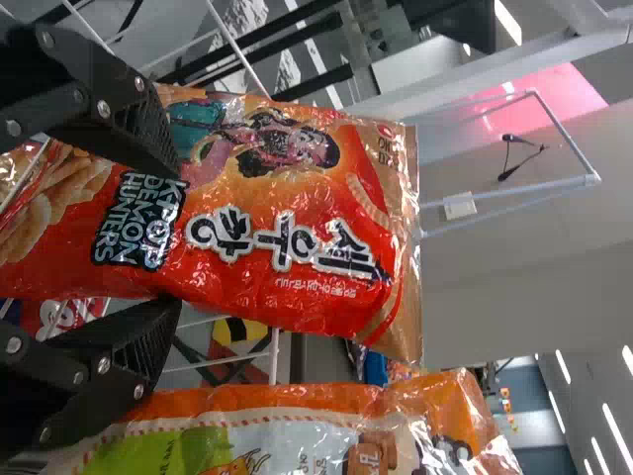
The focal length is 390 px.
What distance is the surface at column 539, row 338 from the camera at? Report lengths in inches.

Depth: 62.2in.

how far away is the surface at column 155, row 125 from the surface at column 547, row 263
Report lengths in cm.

Approximately 144.8cm.

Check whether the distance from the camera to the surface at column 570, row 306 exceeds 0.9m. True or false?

True

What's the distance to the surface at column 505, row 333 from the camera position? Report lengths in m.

The camera is 1.585m from the surface at column 505, row 333.

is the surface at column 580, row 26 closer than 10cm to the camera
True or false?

False

